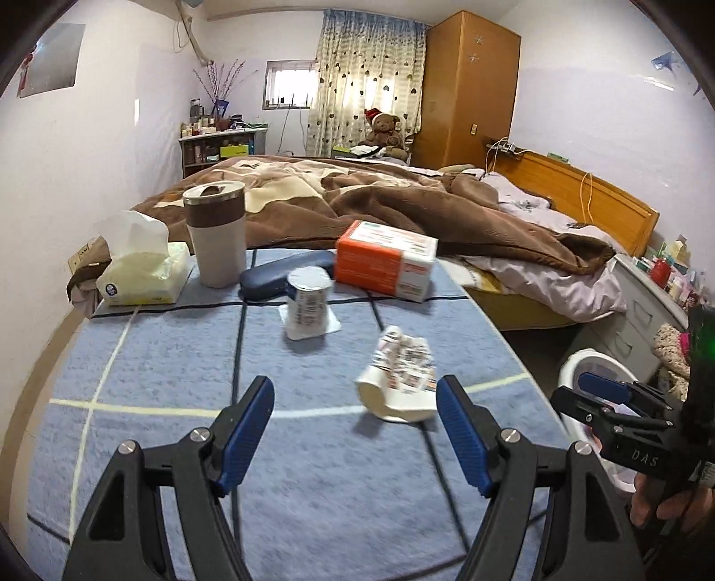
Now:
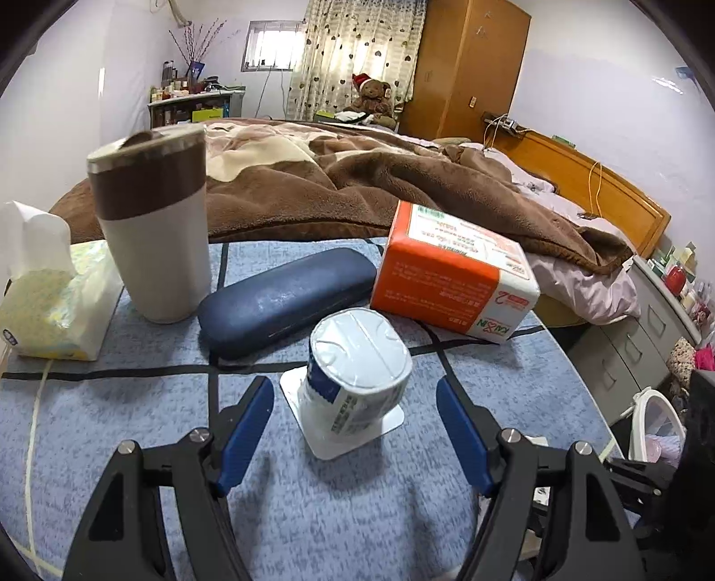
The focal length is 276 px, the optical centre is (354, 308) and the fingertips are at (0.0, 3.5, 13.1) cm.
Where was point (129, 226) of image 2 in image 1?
[205, 231]
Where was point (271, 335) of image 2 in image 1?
[277, 289]
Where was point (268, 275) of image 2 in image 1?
[279, 262]
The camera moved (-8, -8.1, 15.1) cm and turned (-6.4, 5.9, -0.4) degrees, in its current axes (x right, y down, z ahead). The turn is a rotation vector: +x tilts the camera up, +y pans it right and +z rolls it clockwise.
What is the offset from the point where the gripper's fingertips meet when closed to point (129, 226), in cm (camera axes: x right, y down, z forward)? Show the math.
Same point in image 1: (205, 231)
Lens distortion: large, but it has little effect on this depth
With the camera's turn undone = (205, 231) rotated by (6.4, -5.9, 0.4) degrees = (159, 189)
Shift in y = 189 - 226 = -37 px
Pixels from centre = 189 - 308 = -119 px
Depth = (focal length × move down - pixels from centre × move ahead) / shift = (276 × (-8.1) - (-119) × 15.1) / (-37) = (-2235.6 - (-1796.9)) / (-37) = -438.7 / (-37) = 11.9 cm
Right of the camera ≈ -13.5 cm
Down from the camera ≈ -4.9 cm
Offset = (right, down, depth) - fingertips = (-13.5, -4.9, 11.9) - (0.0, 3.5, 13.1) = (-13.5, -8.4, -1.2) cm
Would the fingertips close on that exact spot? no
